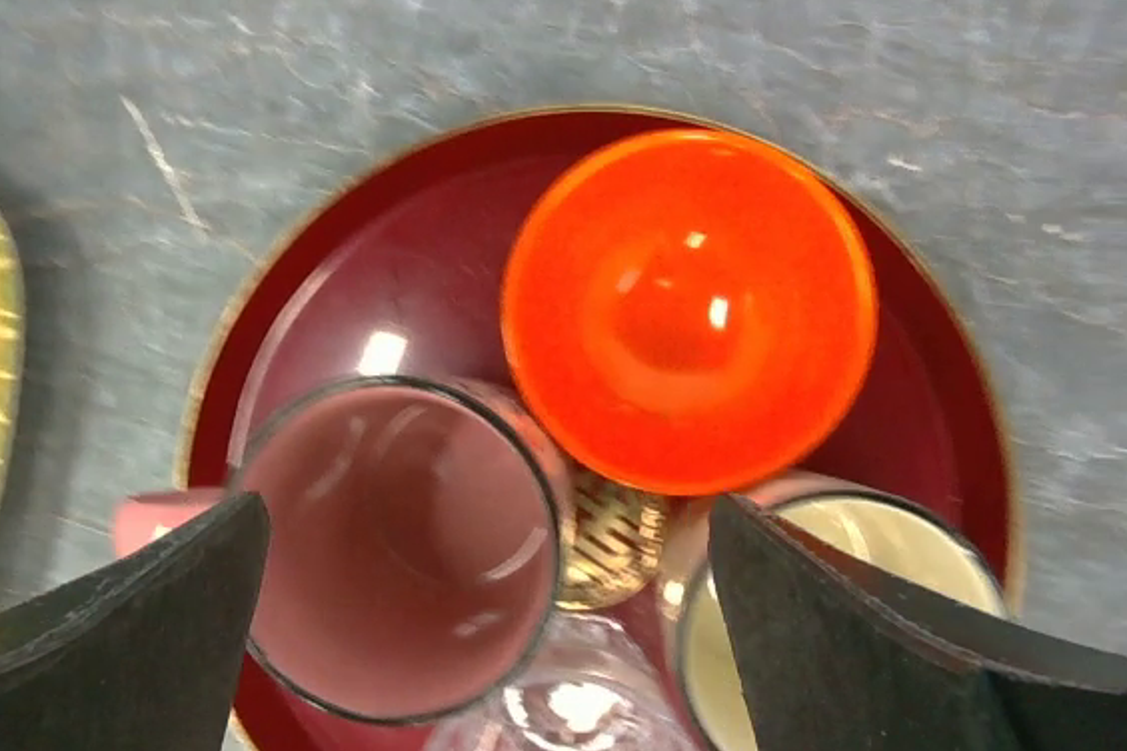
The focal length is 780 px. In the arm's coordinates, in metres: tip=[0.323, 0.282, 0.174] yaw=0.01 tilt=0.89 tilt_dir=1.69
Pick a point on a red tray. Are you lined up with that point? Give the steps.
Red tray: pixel (400, 260)
Spot straight below the gripper: (539, 460)
Offset right in the picture ~ -0.053 m
Offset up in the picture ~ 0.079 m
Picture right, in the arm's axes = (cos(yaw), sin(yaw)) = (cos(0.01), sin(0.01)) = (1.000, 0.010)
Picture up, in the arm's axes = (-sin(yaw), cos(yaw)) = (-0.010, 1.000)
Move = offset right * picture right + offset up * picture up = -0.053 * (1.000, 0.010) + 0.079 * (-0.010, 1.000) = (-0.054, 0.078) m
Target = tip + move = (0.323, 0.282) + (-0.054, 0.078) = (0.269, 0.360) m
Length of the move = sqrt((-0.054)**2 + 0.078**2) = 0.095 m
Lined up (within 0.02 m)? 0.095 >= 0.02, so no
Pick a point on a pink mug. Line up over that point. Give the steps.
Pink mug: pixel (416, 494)
Spot straight below the gripper: (539, 460)
Offset right in the picture ~ -0.046 m
Offset up in the picture ~ -0.013 m
Picture right, in the arm's axes = (cos(yaw), sin(yaw)) = (cos(0.01), sin(0.01)) = (1.000, 0.010)
Picture up, in the arm's axes = (-sin(yaw), cos(yaw)) = (-0.010, 1.000)
Move = offset right * picture right + offset up * picture up = -0.046 * (1.000, 0.010) + (-0.013) * (-0.010, 1.000) = (-0.046, -0.013) m
Target = tip + move = (0.323, 0.282) + (-0.046, -0.013) = (0.277, 0.269) m
Length of the move = sqrt((-0.046)**2 + (-0.013)**2) = 0.048 m
Lined up to begin with (within 0.02 m)? 0.048 >= 0.02, so no
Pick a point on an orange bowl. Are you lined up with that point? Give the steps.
Orange bowl: pixel (688, 310)
Spot straight below the gripper: (539, 460)
Offset right in the picture ~ 0.053 m
Offset up in the picture ~ 0.053 m
Picture right, in the arm's axes = (cos(yaw), sin(yaw)) = (cos(0.01), sin(0.01)) = (1.000, 0.010)
Picture up, in the arm's axes = (-sin(yaw), cos(yaw)) = (-0.010, 1.000)
Move = offset right * picture right + offset up * picture up = 0.053 * (1.000, 0.010) + 0.053 * (-0.010, 1.000) = (0.052, 0.054) m
Target = tip + move = (0.323, 0.282) + (0.052, 0.054) = (0.375, 0.336) m
Length of the move = sqrt(0.052**2 + 0.054**2) = 0.075 m
Lined up (within 0.02 m)? 0.075 >= 0.02, so no
